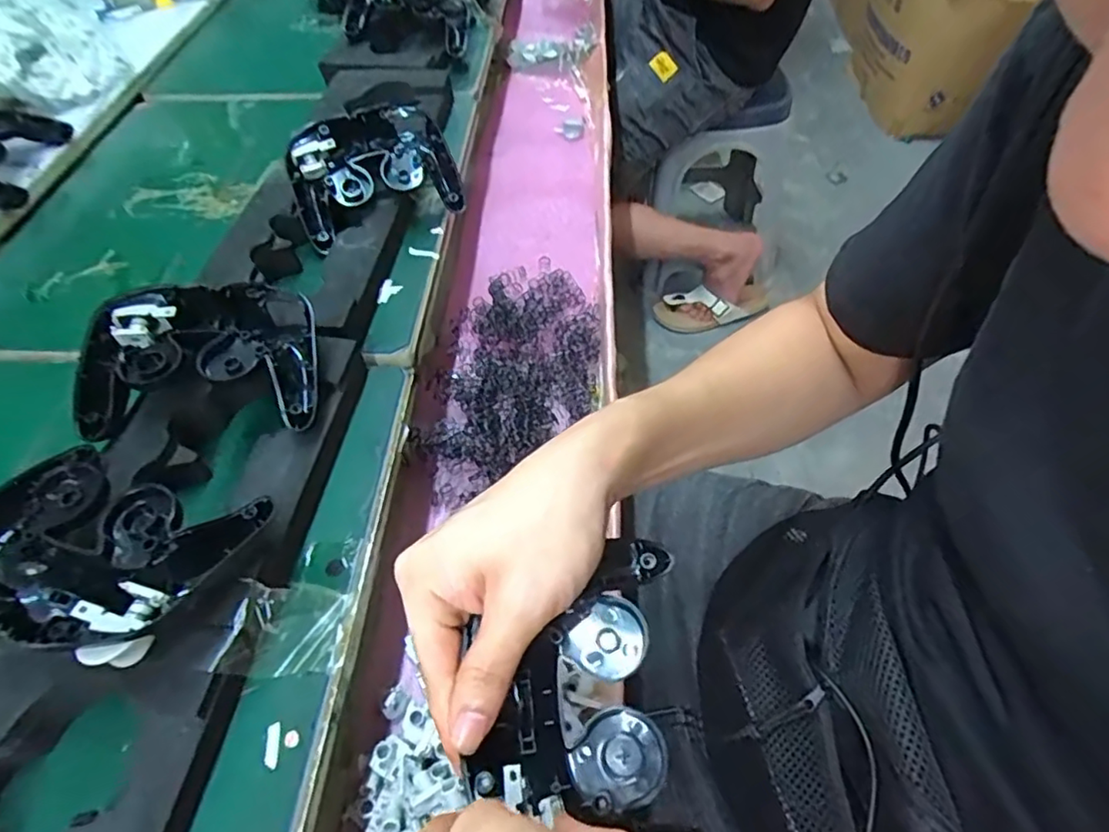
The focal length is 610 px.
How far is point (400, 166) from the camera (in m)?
0.51
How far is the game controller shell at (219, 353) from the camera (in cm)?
37.9
